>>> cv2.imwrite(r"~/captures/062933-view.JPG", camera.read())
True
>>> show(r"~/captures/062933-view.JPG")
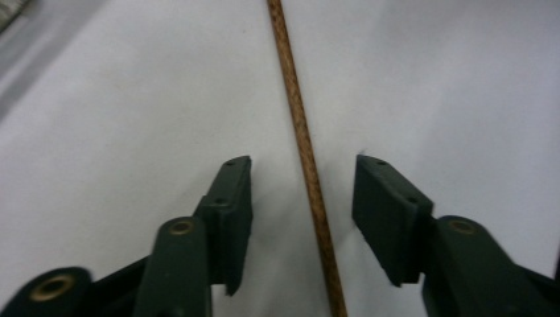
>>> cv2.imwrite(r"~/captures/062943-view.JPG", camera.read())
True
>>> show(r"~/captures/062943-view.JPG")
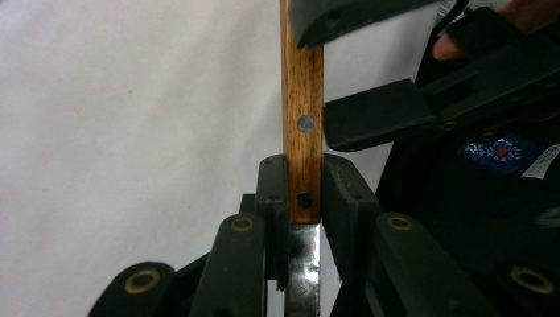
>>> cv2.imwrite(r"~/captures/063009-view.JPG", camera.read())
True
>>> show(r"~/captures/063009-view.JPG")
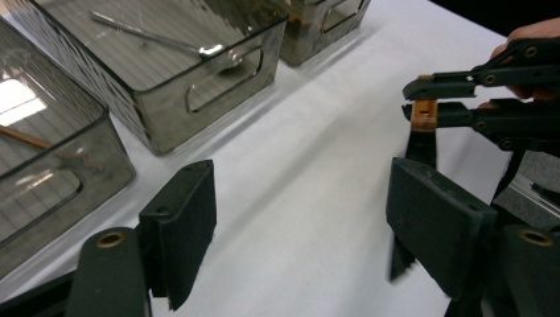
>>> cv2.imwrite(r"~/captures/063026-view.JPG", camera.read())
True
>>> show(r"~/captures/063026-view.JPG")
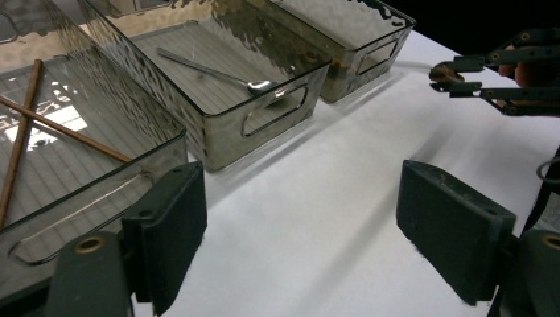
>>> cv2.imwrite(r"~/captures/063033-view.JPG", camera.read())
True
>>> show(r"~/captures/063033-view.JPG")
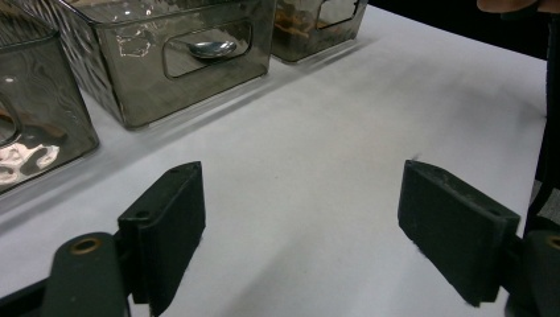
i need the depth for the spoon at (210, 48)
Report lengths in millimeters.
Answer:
281
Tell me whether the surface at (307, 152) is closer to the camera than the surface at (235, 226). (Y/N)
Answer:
N
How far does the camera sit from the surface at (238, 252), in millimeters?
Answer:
153
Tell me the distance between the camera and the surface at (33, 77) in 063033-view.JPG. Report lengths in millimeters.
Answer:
140
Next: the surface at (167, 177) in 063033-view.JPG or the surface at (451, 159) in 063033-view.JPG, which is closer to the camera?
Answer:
surface at (167, 177) in 063033-view.JPG
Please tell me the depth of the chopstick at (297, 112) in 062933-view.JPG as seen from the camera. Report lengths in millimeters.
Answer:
121
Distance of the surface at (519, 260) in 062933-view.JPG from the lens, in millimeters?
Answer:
109
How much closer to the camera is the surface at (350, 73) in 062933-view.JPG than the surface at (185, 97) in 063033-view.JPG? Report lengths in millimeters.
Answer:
98
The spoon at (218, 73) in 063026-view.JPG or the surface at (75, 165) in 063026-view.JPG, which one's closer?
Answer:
surface at (75, 165) in 063026-view.JPG
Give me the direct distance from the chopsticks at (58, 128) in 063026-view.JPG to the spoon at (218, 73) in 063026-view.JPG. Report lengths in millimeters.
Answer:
180
